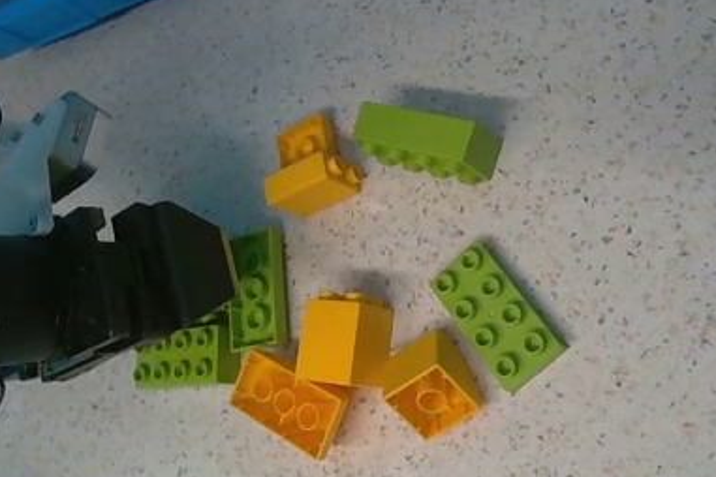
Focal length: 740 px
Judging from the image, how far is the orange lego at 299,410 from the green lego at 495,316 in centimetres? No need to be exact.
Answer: Roughly 11 centimetres in a straight line.
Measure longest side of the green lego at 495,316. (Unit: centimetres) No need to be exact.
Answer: Roughly 6 centimetres.
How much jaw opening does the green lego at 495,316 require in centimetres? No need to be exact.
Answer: Probably around 3 centimetres.
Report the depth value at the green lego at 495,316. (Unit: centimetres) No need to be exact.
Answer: Its depth is about 32 centimetres.
